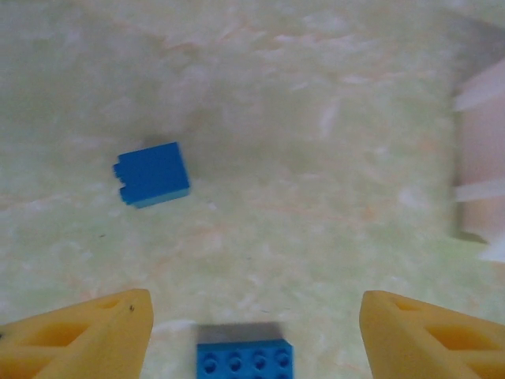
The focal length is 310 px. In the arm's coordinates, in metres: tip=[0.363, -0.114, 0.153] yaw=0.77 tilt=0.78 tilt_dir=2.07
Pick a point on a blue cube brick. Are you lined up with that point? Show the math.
Blue cube brick: at (151, 175)
Going straight down, the gripper lands at: (209, 272)
Error right in the picture: about -0.043 m
Error up in the picture: about 0.061 m
Picture right, in the arm's axes = (cos(yaw), sin(yaw)) = (cos(0.77), sin(0.77)) = (0.718, 0.696)
Picture up, in the arm's axes = (-sin(yaw), cos(yaw)) = (-0.696, 0.718)
Move = error right * picture right + error up * picture up = -0.043 * (0.718, 0.696) + 0.061 * (-0.696, 0.718) = (-0.073, 0.014) m
Goal = tip + move = (0.363, -0.114) + (-0.073, 0.014) = (0.290, -0.100) m
Length of the move = sqrt((-0.073)^2 + 0.014^2) = 0.074 m
Lined up (within 0.02 m)? 0.074 >= 0.02, so no
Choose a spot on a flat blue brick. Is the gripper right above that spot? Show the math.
Flat blue brick: at (245, 359)
Going straight down, the gripper lands at: (209, 272)
Error right in the picture: about 0.023 m
Error up in the picture: about -0.054 m
Picture right, in the arm's axes = (cos(yaw), sin(yaw)) = (cos(0.77), sin(0.77)) = (0.718, 0.696)
Picture up, in the arm's axes = (-sin(yaw), cos(yaw)) = (-0.696, 0.718)
Move = error right * picture right + error up * picture up = 0.023 * (0.718, 0.696) + (-0.054) * (-0.696, 0.718) = (0.054, -0.023) m
Goal = tip + move = (0.363, -0.114) + (0.054, -0.023) = (0.417, -0.137) m
Length of the move = sqrt(0.054^2 + (-0.023)^2) = 0.059 m
Lined up (within 0.02 m)? 0.059 >= 0.02, so no
